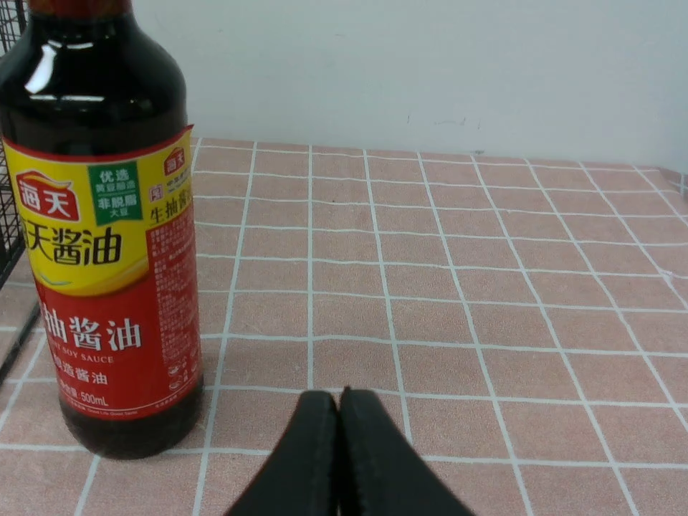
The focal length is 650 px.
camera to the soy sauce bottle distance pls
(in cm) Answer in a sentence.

The camera is 21.2 cm from the soy sauce bottle.

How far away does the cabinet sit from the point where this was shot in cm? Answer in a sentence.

I can't see the cabinet here.

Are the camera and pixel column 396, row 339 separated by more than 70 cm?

no

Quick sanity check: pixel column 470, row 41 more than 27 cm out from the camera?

yes

